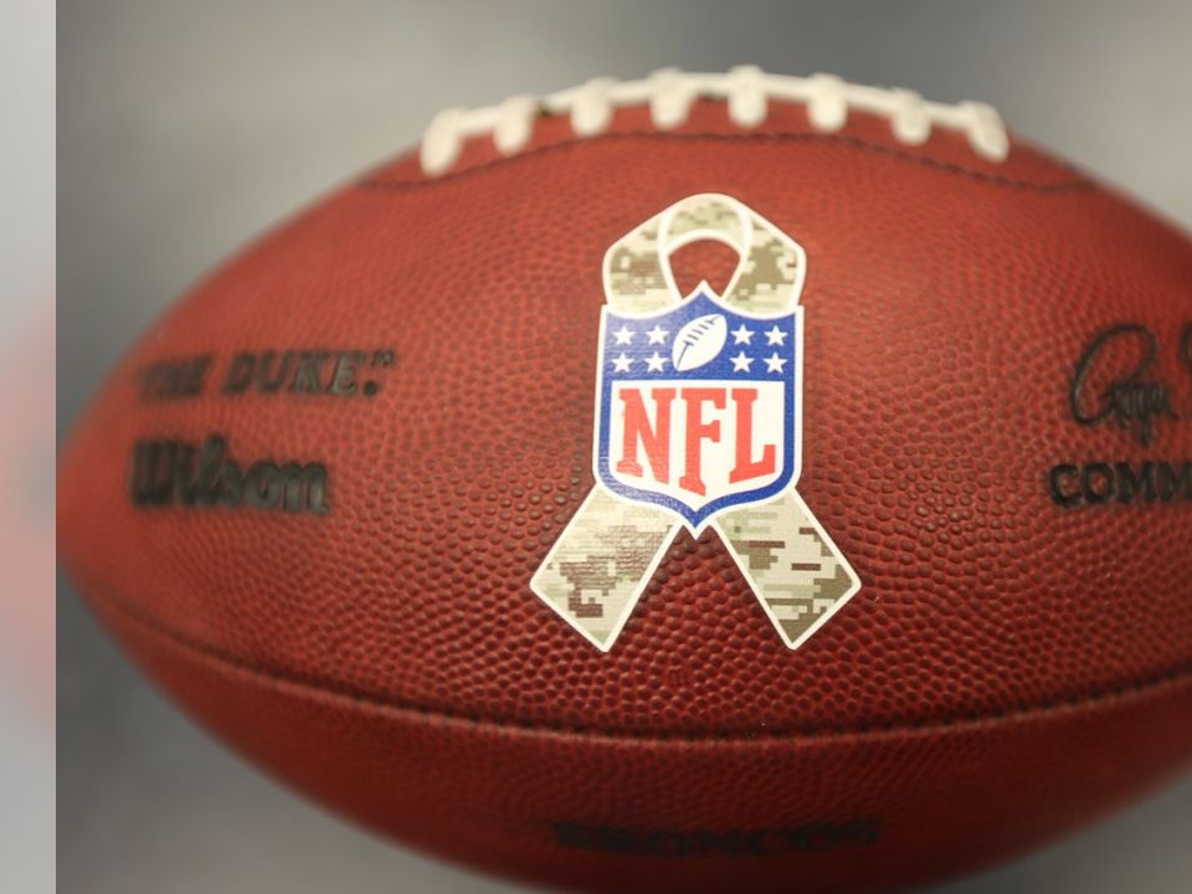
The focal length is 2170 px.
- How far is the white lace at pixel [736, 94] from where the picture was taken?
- 44 cm
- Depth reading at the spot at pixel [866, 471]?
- 38 cm
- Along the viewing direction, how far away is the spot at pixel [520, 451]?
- 39 cm
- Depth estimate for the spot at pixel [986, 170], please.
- 43 cm
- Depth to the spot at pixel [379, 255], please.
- 42 cm
